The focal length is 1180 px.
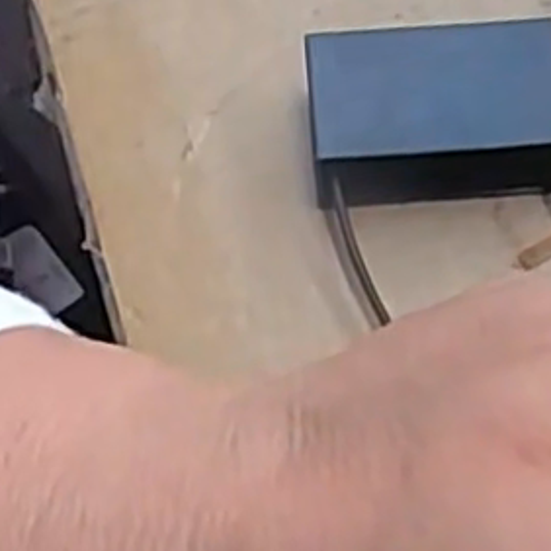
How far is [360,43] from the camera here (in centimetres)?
21.9

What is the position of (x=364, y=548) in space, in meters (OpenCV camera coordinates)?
(0.009, 0.028, 0.122)

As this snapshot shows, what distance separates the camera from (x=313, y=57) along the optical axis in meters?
0.219

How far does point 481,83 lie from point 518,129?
0.51 inches

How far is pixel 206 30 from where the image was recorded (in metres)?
0.247

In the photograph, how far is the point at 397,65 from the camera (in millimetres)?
217

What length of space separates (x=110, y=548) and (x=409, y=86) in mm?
107

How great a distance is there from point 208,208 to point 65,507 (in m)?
0.089

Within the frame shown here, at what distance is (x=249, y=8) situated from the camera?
24.9cm

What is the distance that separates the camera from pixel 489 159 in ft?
0.678

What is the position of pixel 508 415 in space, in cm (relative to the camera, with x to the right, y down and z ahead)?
(2.4, 1.5, 12.3)

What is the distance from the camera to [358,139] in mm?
208

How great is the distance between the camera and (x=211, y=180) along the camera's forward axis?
228 millimetres

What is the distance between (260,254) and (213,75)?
1.66 inches

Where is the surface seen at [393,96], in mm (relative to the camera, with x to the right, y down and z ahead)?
(22, -33, 214)

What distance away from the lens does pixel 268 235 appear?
0.221 m
